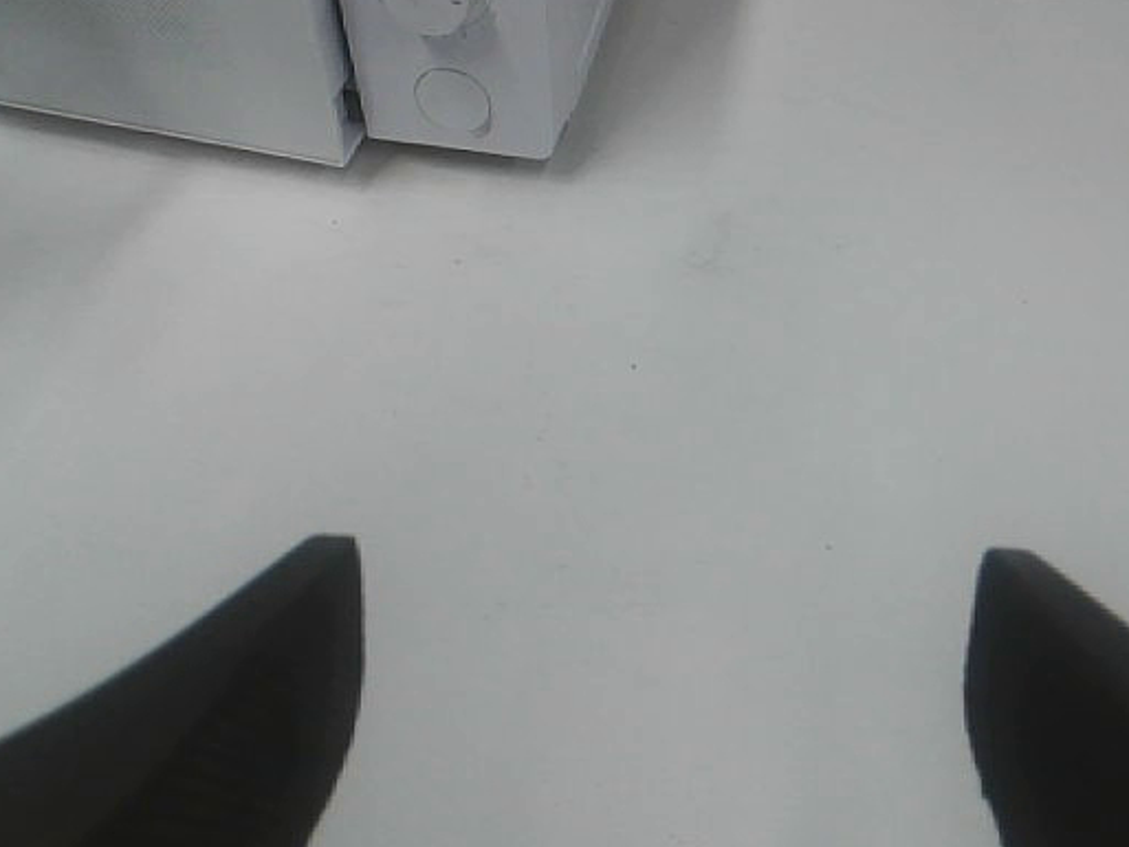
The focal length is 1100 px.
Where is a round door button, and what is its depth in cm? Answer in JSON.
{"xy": [450, 97], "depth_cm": 51.1}
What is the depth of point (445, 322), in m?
0.472
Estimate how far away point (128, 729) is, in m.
0.073
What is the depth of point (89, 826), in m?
0.060
